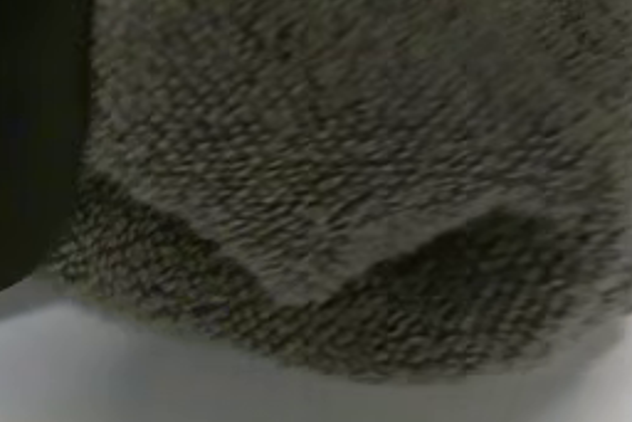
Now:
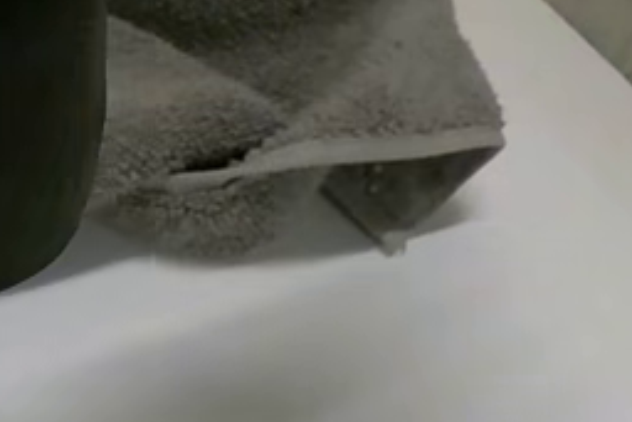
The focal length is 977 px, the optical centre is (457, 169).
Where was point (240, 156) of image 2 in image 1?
moved
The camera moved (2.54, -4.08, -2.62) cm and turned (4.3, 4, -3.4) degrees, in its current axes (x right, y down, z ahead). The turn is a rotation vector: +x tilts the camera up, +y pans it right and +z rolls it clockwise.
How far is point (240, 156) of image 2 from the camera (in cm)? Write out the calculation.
In image 1: it moved, so can't triangulate
Depth by eye ~ 28.3 cm
